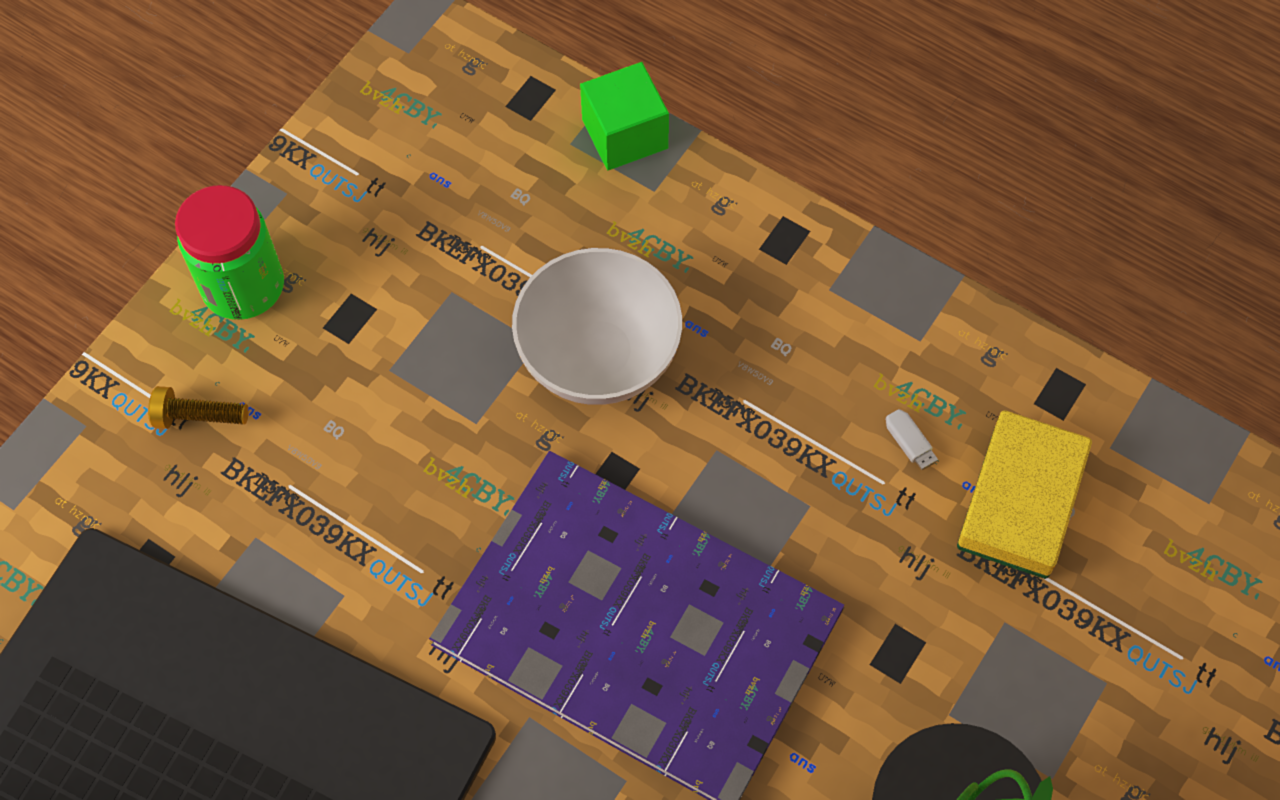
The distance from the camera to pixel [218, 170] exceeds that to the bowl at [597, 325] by 1.0 meters.
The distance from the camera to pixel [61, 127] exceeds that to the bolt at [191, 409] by 1.1 meters.
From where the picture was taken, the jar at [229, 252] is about 1.3 meters away.
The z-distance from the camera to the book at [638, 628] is 1.3 meters.
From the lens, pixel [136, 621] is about 1.3 meters away.
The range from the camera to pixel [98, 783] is 1.2 meters.
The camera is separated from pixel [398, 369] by 1.4 meters.
